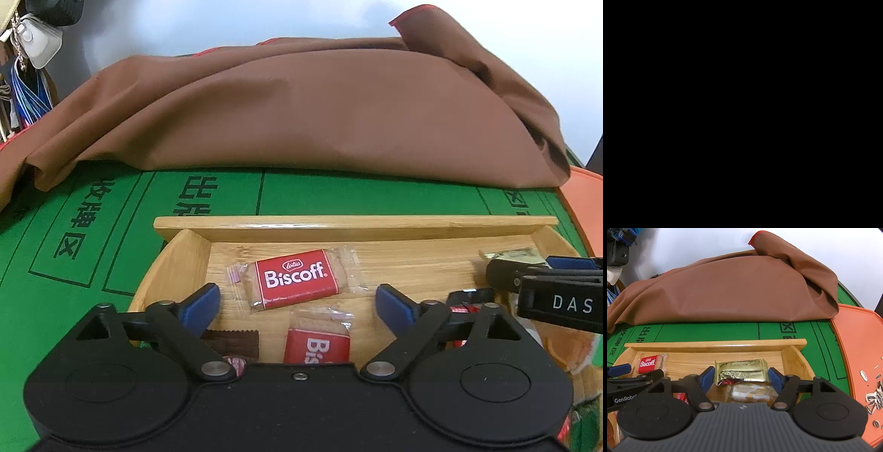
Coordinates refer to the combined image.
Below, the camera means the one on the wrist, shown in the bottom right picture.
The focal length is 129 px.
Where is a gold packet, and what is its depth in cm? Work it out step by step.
Pixel: (741, 372)
Endpoints: (740, 361), (741, 381)
Apparent size = sqrt((741 - 740)^2 + (381 - 361)^2) = 20 px
True size: about 2.3 cm
Depth = focal length * true size / apparent size = 129 * 2.3 / 20 = 14.8 cm
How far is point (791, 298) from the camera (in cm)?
25.2
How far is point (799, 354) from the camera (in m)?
0.169
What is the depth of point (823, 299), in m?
0.254
